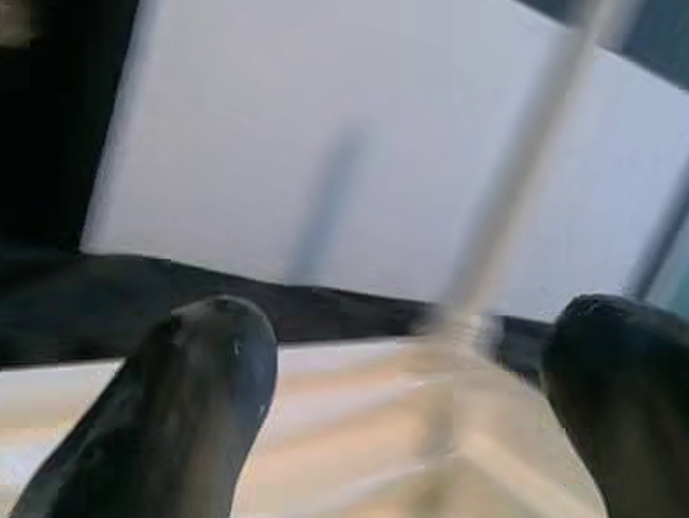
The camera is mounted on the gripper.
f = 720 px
Depth estimate for pixel (150,429), please.
=> Approx. 6.6 cm
Camera distance of pixel (101,404)?
=> Approx. 7.0 cm
Is pixel (554,386) farther from the camera than pixel (629,407)?
=> Yes
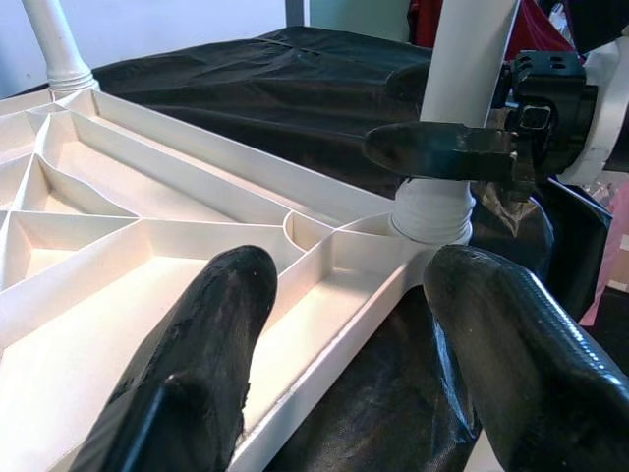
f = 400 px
Depth estimate for pixel (362,381), please.
=> Approx. 19.9 cm
Camera distance of pixel (448,141)?
=> Approx. 18.9 cm
Is pixel (486,96) farther from the camera than pixel (471,392)?
=> Yes
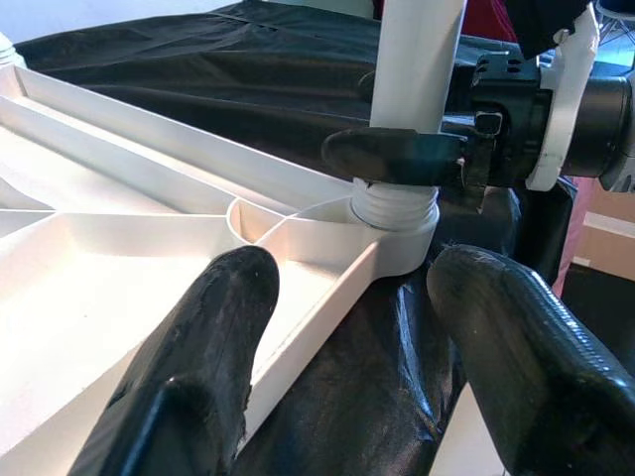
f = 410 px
Depth estimate for pixel (595,258), please.
=> Approx. 92.9 cm
Camera distance of pixel (566,230)?
=> Approx. 27.6 cm
Is pixel (288,124) farther from the camera than pixel (457,187)?
=> Yes
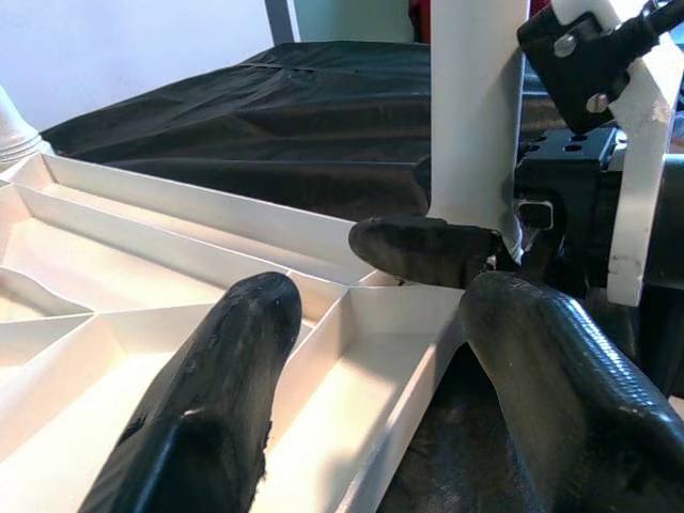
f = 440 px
Depth estimate for pixel (556,226), please.
=> Approx. 15.6 cm
Camera distance of pixel (278,187)?
=> Approx. 33.5 cm
Is pixel (610,223) farther from the camera than pixel (476,187)?
=> No
